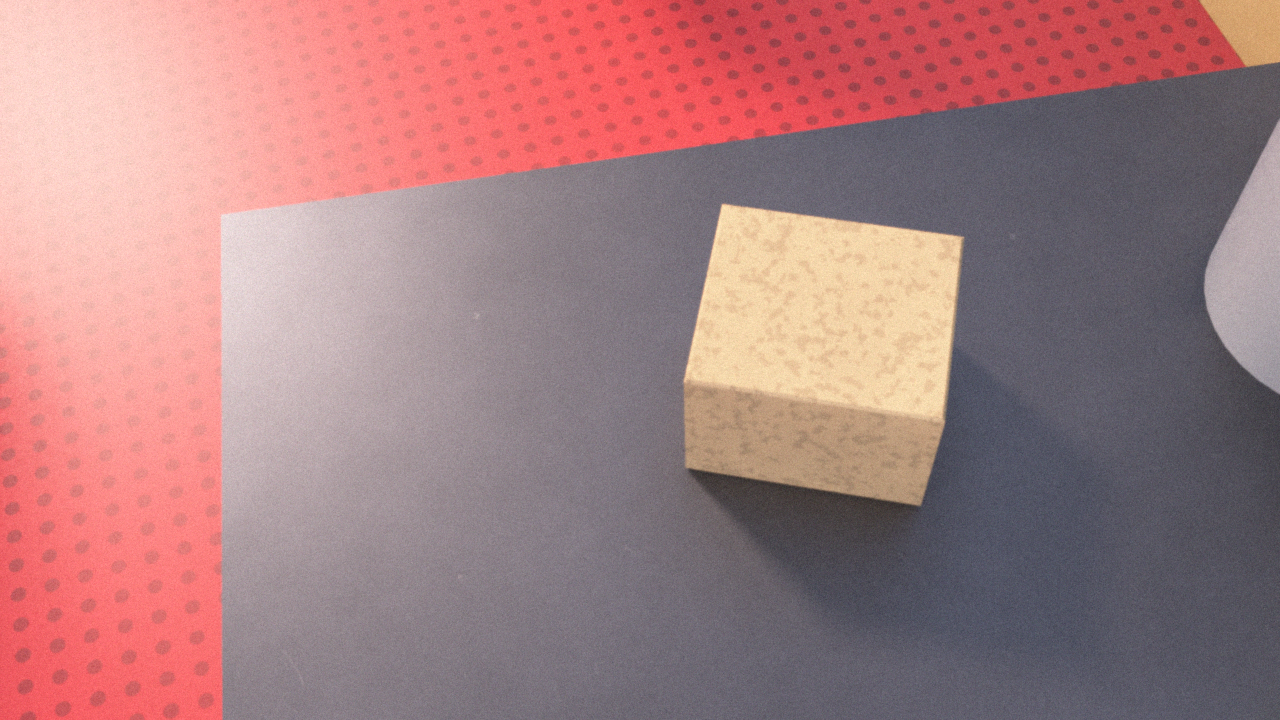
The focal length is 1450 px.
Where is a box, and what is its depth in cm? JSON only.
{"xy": [822, 353], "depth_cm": 37.2}
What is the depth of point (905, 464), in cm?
38.3
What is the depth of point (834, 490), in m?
0.403
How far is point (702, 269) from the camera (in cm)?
44.6
